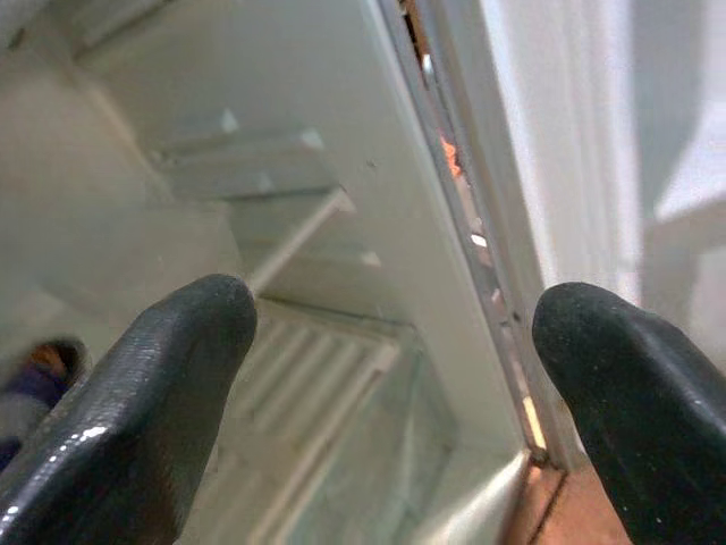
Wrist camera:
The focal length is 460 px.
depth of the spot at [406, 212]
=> The camera is 36 cm from the spot at [406, 212].
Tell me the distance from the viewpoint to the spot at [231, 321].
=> Depth: 9 cm.
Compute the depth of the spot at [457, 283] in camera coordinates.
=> Looks like 40 cm.
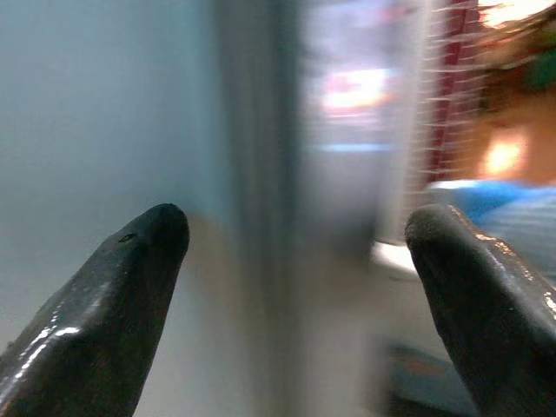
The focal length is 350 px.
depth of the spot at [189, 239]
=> The camera is 10 cm from the spot at [189, 239].
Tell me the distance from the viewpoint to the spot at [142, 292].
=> Depth: 7 cm.
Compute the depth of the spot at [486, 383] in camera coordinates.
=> Looks like 7 cm.
